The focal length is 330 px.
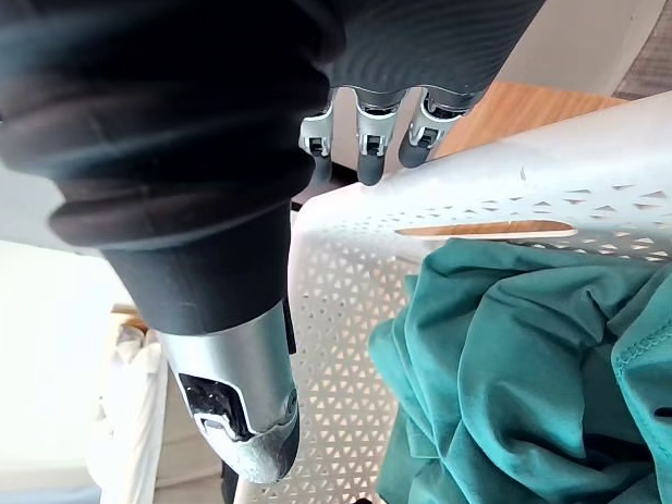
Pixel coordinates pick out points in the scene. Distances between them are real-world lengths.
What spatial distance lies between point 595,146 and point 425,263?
102 millimetres

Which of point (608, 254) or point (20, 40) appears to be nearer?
point (20, 40)

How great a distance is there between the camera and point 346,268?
0.261 meters

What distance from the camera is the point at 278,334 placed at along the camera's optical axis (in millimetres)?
75

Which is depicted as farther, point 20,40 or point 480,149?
point 480,149

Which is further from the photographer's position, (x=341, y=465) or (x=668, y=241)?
(x=341, y=465)

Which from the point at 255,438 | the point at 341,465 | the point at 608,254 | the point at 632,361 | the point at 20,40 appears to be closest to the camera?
the point at 20,40

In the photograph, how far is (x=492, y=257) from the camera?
0.159 meters

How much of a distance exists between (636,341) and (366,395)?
203 mm

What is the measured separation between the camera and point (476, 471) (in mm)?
128

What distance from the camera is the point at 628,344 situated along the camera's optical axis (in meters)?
0.102

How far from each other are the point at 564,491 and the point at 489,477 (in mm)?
25

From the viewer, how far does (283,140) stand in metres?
0.053

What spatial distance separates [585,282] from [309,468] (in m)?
0.233

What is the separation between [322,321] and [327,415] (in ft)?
0.243

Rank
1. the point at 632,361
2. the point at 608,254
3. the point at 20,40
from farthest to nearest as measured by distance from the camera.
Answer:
the point at 608,254 → the point at 632,361 → the point at 20,40

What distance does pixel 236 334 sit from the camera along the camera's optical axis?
0.219ft

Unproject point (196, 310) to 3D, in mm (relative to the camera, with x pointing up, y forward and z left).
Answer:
(-11, 61, 26)

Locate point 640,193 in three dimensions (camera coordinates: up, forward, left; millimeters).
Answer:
(15, 86, -78)

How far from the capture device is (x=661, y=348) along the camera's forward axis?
0.299 feet

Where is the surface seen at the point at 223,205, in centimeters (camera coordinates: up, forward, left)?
(0.7, 4.9, 1.7)

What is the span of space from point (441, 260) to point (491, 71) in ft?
0.378

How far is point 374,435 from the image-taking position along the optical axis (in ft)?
0.878
